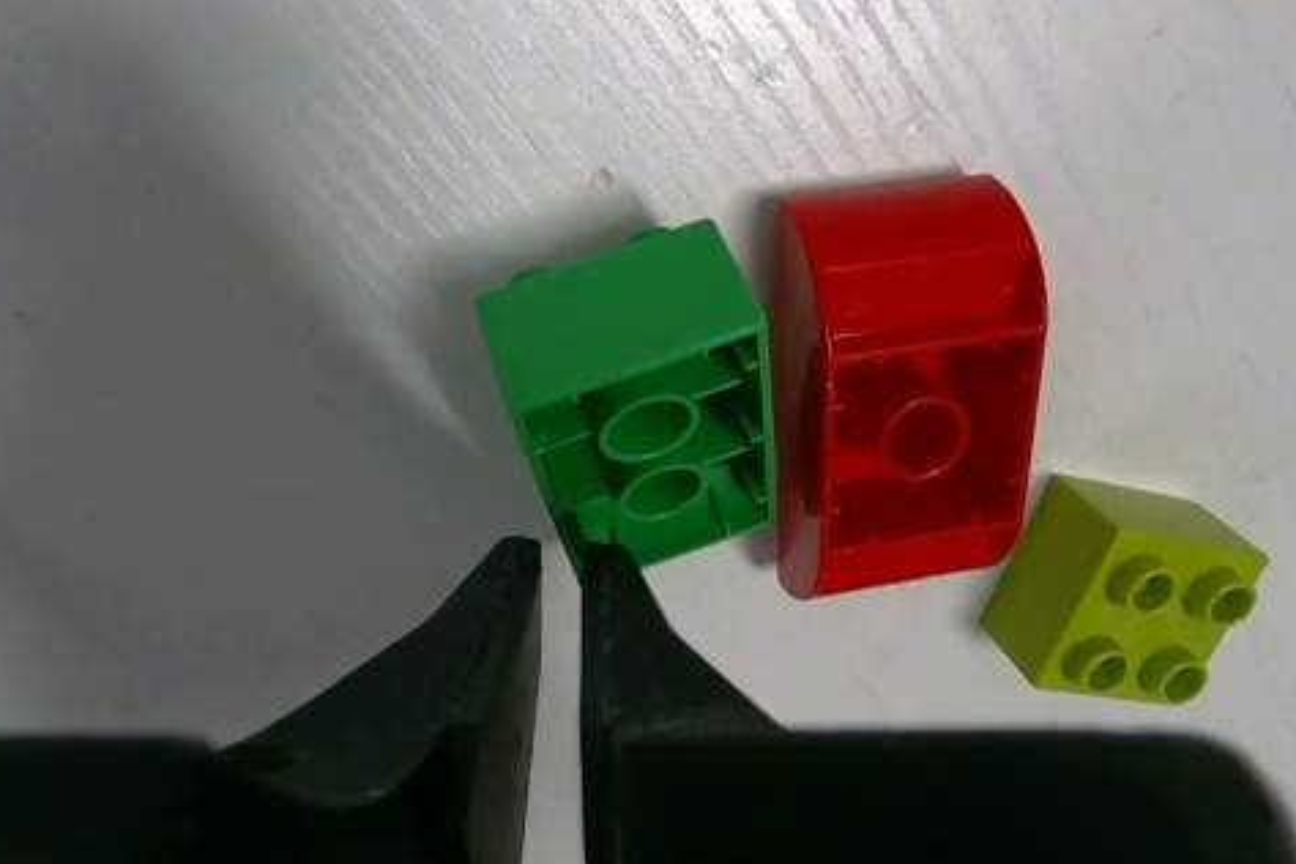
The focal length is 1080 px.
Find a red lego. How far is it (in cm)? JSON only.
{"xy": [909, 304], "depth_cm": 14.0}
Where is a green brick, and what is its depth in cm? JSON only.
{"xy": [630, 351], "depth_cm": 12.8}
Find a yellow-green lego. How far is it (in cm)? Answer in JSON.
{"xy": [1122, 591], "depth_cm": 16.9}
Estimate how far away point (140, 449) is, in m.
0.15
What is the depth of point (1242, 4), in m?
0.15
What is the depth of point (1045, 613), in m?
0.18
